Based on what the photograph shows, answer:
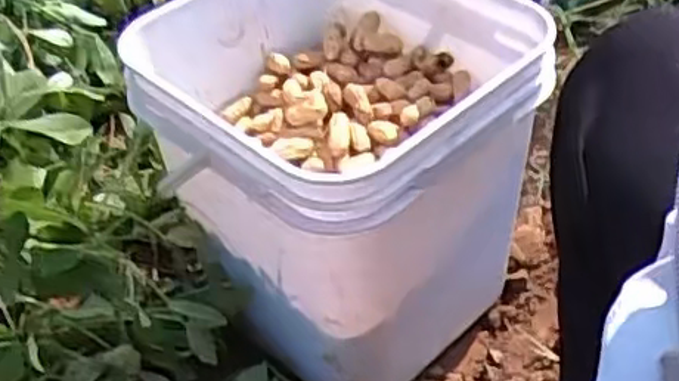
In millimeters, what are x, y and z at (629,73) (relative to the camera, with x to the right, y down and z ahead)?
(154, -63, 471)

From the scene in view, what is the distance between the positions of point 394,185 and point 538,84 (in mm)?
150

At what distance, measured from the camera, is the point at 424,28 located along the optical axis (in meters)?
0.744

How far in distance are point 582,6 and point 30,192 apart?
1.890 feet

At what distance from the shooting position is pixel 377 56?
77.3cm

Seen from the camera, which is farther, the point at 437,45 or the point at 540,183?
the point at 540,183

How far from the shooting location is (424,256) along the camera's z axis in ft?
2.140

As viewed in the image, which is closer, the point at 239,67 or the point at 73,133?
the point at 73,133

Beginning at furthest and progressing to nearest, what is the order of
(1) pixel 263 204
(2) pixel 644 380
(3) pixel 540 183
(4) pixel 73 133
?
(3) pixel 540 183, (4) pixel 73 133, (1) pixel 263 204, (2) pixel 644 380

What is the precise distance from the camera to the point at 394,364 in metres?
0.729

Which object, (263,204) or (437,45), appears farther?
(437,45)

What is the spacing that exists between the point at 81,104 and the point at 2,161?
8.2 cm

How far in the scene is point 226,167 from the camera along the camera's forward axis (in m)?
0.597

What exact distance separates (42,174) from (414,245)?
32.2cm

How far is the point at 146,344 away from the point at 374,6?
347 mm

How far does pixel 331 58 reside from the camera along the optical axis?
0.782 metres

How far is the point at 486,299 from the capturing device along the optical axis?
2.606 ft

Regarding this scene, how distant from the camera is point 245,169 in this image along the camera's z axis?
0.584 metres

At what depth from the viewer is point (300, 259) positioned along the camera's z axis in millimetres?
600

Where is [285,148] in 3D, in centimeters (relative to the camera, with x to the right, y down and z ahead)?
(-4.1, -3.3, 70.8)

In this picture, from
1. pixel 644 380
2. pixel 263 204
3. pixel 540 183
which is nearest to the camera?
pixel 644 380

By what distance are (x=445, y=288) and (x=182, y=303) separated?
213 mm

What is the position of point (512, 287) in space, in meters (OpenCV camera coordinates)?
(0.156, 0.087, 0.803)
